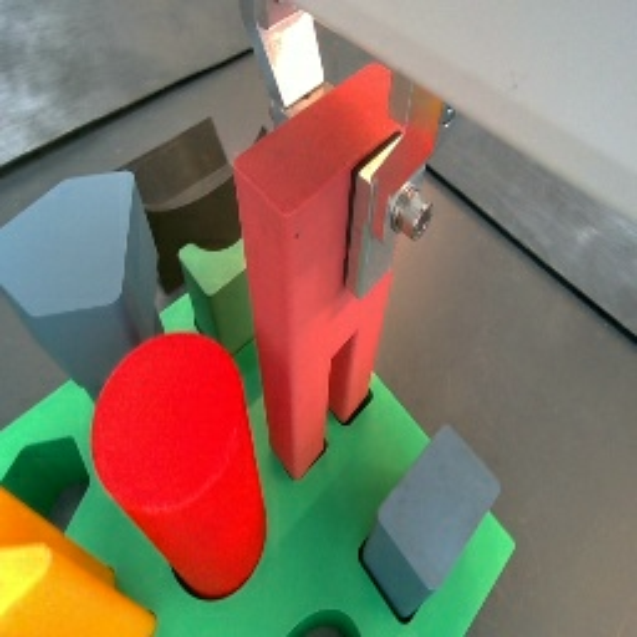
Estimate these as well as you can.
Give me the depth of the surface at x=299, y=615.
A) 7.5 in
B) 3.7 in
A)
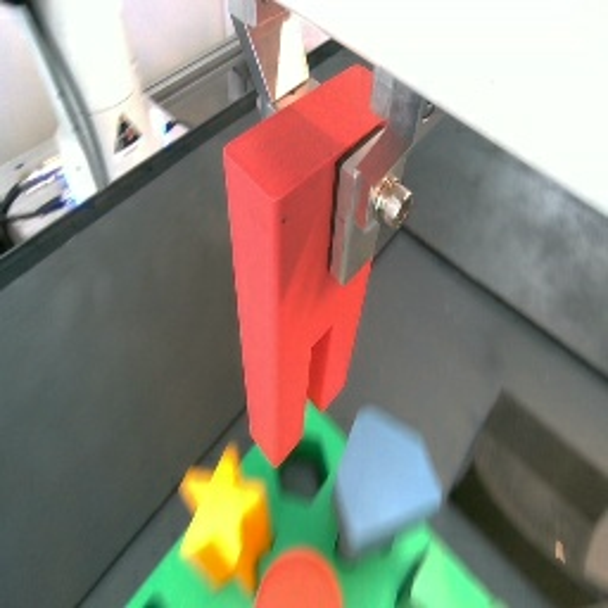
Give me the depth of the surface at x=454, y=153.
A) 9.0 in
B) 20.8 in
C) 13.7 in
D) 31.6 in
B)
